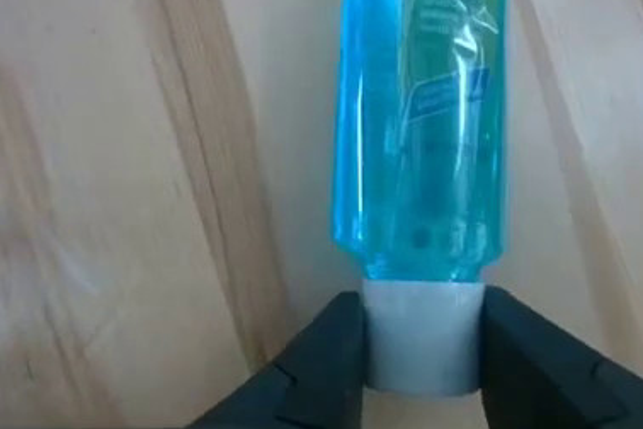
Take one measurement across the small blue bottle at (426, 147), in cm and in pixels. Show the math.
Physical size ~ 2.8 cm
Edges: (336, 144), (504, 150)
Apparent size = sqrt((504 - 336)**2 + (150 - 144)**2) = 168 px
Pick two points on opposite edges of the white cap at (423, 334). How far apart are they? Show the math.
Physical size ~ 1.8 cm
Edges: (423, 281), (423, 395)
Apparent size = 395 - 281 = 114 px
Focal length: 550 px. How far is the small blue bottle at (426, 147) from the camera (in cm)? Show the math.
Distance = focal length * physical size / apparent size = 550 * 2.8 / 168 = 9.2 cm
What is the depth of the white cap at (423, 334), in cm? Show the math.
Distance = focal length * physical size / apparent size = 550 * 1.8 / 114 = 8.7 cm
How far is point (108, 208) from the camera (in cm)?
9.0
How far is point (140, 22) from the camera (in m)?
0.09
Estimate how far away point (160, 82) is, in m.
0.09
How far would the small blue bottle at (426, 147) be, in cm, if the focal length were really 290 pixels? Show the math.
Distance = focal length * physical size / apparent size = 290 * 2.8 / 168 = 4.8 cm
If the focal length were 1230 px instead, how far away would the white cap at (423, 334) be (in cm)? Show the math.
Distance = focal length * physical size / apparent size = 1230 * 1.8 / 114 = 19.4 cm
